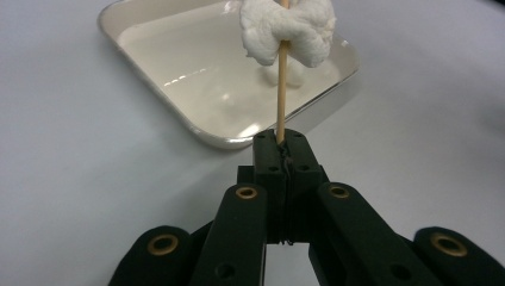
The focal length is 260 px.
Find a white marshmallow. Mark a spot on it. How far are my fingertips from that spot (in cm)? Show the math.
Where the fingertips would meet: pixel (276, 158), depth ≈ 11.2 cm
White marshmallow: pixel (288, 28), depth ≈ 10.2 cm
Forward = object depth − fingertip depth = 10.2 − 11.2 = -1.0 cm
Right of the fingertips ≈ 0.4 cm
Down from the fingertips ≈ -5.2 cm
Straight-line distance = √(forward² + right² + down²) = √((-1.0)² + 0.4² + (-5.2)²) = 5.3 cm
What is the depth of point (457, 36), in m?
0.296
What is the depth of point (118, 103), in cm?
15.9
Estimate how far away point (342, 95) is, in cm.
19.9
